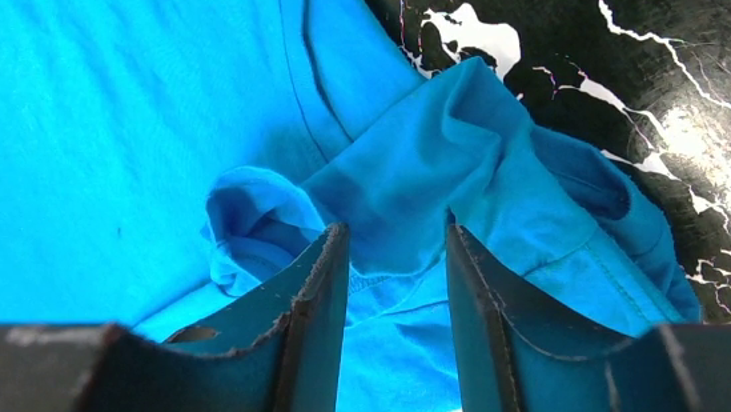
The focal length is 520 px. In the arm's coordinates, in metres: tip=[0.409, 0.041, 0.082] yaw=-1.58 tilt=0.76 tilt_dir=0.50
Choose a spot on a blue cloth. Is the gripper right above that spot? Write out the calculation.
Blue cloth: at (179, 50)
Spot straight below the gripper: (445, 200)
Error right in the picture ≈ -0.143 m
Error up in the picture ≈ 0.054 m
Picture right, in the arm's axes = (cos(yaw), sin(yaw)) = (cos(-1.58), sin(-1.58)) = (-0.009, -1.000)
Picture up, in the arm's axes = (-sin(yaw), cos(yaw)) = (1.000, -0.009)
Move = error right · picture right + error up · picture up = -0.143 · (-0.009, -1.000) + 0.054 · (1.000, -0.009) = (0.055, 0.143) m
Goal = tip + move = (0.409, 0.041) + (0.055, 0.143) = (0.464, 0.184) m
Length of the move = √(0.055² + 0.143²) = 0.153 m
Lined up (within 0.02 m)? 0.153 ≥ 0.02, so no
